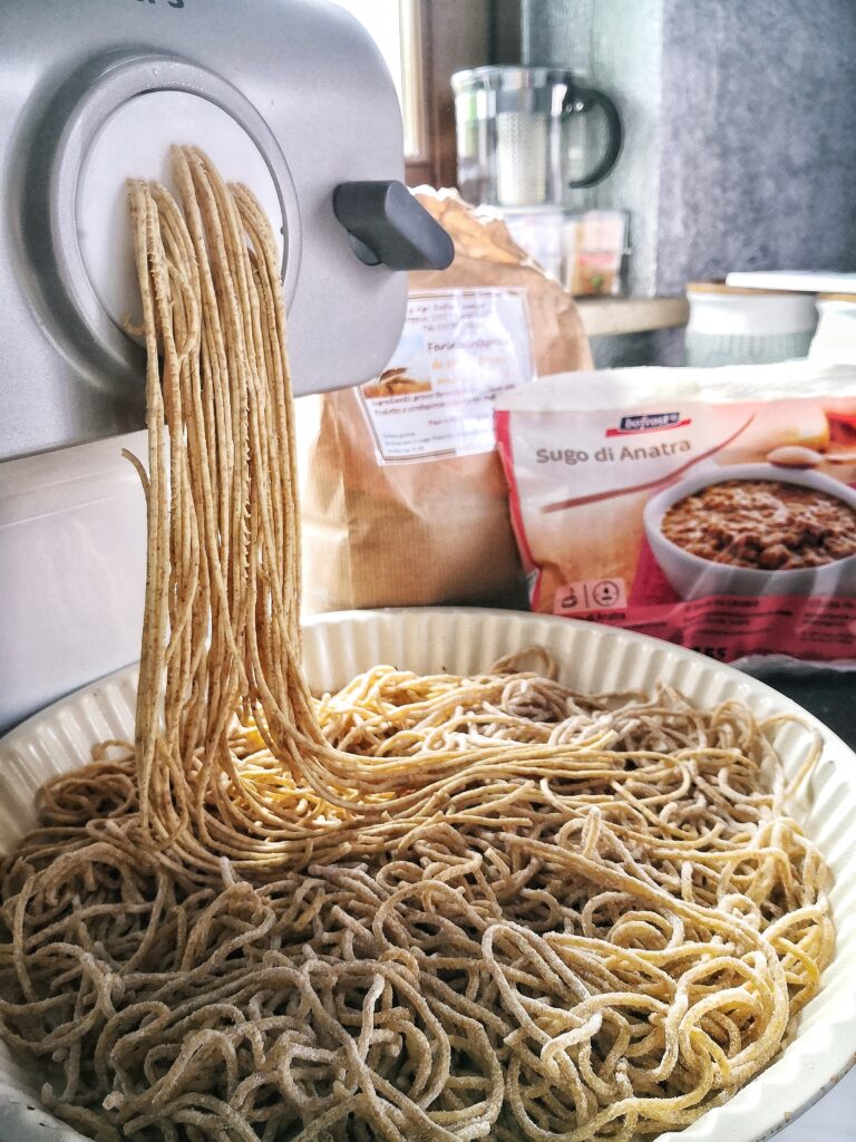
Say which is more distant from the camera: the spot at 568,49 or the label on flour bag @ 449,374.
the spot at 568,49

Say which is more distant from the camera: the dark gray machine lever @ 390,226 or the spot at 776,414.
the spot at 776,414

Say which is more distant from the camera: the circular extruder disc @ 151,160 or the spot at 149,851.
the spot at 149,851

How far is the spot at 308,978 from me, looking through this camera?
approx. 55.1 cm

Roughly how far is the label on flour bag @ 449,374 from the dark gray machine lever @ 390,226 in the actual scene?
approx. 26.2 cm

